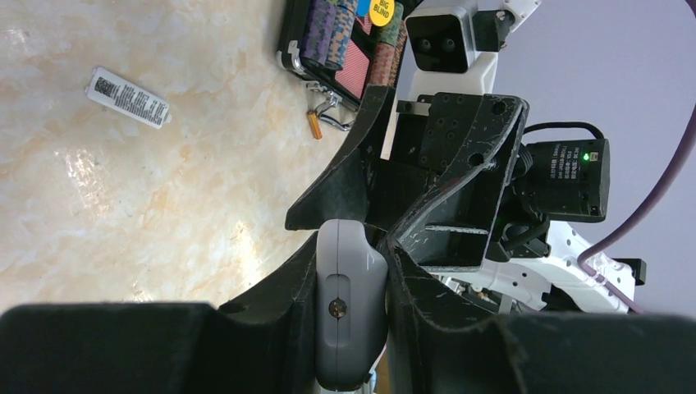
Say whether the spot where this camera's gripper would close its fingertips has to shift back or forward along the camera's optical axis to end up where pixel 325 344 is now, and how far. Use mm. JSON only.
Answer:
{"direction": "back", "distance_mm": 54}

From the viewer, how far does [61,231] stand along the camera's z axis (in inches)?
9.85

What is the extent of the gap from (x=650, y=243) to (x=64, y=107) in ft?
2.832

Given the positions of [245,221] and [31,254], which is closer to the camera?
[31,254]

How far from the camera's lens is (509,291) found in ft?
1.677

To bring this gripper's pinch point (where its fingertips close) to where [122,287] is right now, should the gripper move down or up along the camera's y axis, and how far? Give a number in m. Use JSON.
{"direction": "down", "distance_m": 0.058}

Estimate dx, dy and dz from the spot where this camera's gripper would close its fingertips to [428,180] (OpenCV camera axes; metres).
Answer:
(0.049, -0.030, 0.081)

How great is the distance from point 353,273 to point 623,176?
29.95 inches

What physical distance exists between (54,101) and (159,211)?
0.116m

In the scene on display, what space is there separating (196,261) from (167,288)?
37 mm

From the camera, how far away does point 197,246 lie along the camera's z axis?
0.362 metres

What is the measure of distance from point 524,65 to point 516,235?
481 millimetres

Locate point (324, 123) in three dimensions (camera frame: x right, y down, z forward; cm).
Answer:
(-4.3, -10.9, 52.6)

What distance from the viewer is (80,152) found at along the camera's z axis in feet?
0.818

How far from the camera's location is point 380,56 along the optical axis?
1.858 ft

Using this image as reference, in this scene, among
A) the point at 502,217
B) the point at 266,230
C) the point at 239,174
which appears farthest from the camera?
the point at 266,230

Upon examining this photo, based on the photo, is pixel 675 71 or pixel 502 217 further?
pixel 675 71

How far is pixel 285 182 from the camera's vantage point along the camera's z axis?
0.472m

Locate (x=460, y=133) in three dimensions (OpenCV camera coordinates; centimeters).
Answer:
(6.6, -3.9, 21.9)

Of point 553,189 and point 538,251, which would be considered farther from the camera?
point 538,251

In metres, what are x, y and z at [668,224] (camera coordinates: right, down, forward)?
(0.560, 0.049, 0.623)

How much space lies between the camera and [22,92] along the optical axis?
0.708 ft

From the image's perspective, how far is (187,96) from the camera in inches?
12.43

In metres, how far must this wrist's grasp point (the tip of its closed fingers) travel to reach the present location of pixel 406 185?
0.101

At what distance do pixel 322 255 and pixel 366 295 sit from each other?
1.6 cm

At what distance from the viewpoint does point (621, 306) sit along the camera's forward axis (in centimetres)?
41.6

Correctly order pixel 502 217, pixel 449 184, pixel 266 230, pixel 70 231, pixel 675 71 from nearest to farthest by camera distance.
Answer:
pixel 449 184 < pixel 70 231 < pixel 502 217 < pixel 266 230 < pixel 675 71
